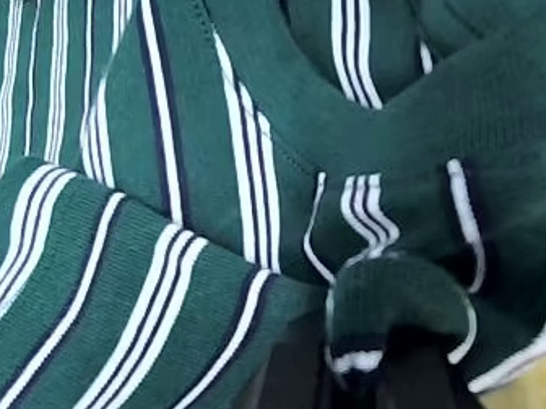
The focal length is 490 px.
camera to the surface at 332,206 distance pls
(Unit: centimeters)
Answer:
I'd say 11.7 cm.
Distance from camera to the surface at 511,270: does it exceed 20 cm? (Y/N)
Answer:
N.
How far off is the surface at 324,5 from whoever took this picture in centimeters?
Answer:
Looks like 14.4 cm.
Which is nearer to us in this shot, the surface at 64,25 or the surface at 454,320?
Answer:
The surface at 454,320, I think.
